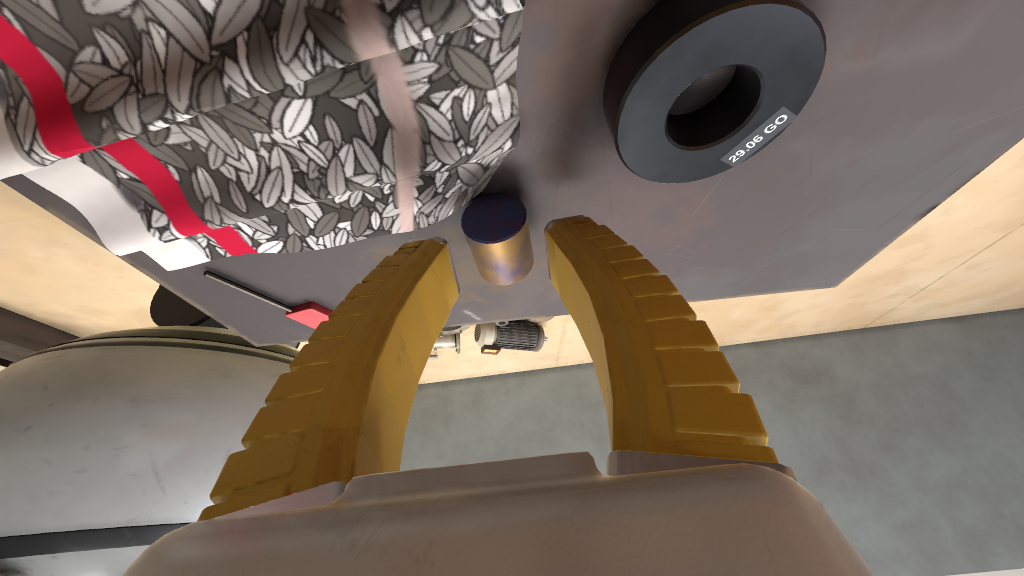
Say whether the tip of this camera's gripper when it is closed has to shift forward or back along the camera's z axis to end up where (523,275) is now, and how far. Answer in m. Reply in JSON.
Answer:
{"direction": "forward", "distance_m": 0.021}

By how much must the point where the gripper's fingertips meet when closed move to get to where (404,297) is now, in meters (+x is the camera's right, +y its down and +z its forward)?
(-0.029, 0.014, -0.044)

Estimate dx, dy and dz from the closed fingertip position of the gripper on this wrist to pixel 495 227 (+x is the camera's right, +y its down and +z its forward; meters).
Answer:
(-0.002, -0.014, -0.003)

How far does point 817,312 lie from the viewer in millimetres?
2026

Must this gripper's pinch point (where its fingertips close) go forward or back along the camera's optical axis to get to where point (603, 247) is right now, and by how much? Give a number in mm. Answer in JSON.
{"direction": "back", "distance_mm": 40}

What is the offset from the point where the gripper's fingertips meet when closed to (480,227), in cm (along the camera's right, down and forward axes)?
(-0.8, -1.4, -0.2)

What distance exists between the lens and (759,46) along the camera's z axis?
0.11 m

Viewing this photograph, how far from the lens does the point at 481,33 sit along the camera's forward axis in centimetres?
12.0

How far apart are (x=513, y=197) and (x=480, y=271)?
4.0 centimetres

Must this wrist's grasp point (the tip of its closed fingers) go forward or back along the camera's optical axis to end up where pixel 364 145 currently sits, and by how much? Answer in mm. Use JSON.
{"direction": "back", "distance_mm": 21}

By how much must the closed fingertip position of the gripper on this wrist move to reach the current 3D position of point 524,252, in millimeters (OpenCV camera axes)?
(11, -5, 9)

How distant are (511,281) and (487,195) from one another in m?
0.04

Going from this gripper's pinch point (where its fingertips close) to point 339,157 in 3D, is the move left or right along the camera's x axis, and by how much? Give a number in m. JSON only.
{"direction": "left", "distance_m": 0.061}

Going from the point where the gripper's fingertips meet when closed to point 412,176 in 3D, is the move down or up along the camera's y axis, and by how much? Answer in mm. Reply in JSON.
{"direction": "up", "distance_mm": 34}

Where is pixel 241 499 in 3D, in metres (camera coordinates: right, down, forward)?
(-0.044, 0.035, 0.064)

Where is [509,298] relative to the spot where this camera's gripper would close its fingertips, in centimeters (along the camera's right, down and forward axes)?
(0.3, 1.8, 9.1)

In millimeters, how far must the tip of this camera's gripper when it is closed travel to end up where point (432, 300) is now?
38

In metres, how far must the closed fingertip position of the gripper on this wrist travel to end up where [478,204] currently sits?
0.03

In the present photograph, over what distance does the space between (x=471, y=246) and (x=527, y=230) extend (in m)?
0.03

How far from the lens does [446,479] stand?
0.183 ft
